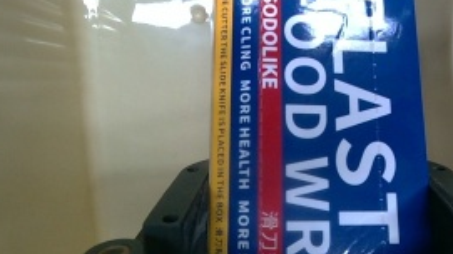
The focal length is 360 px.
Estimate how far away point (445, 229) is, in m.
0.080
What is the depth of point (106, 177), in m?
0.215
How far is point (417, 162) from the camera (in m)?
0.087
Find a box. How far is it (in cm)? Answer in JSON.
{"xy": [333, 169], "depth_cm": 8.5}
